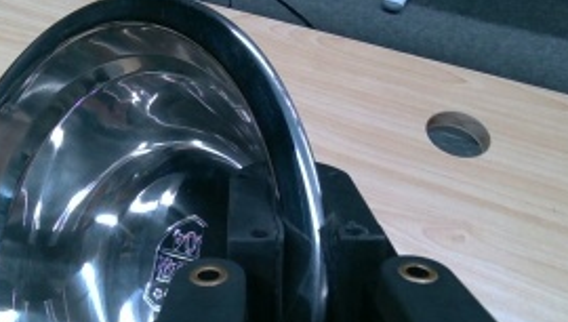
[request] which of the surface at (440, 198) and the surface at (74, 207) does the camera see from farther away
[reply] surface at (440, 198)
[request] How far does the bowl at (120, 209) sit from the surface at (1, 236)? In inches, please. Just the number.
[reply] 1.7
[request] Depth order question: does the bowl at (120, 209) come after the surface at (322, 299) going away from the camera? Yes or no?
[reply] Yes
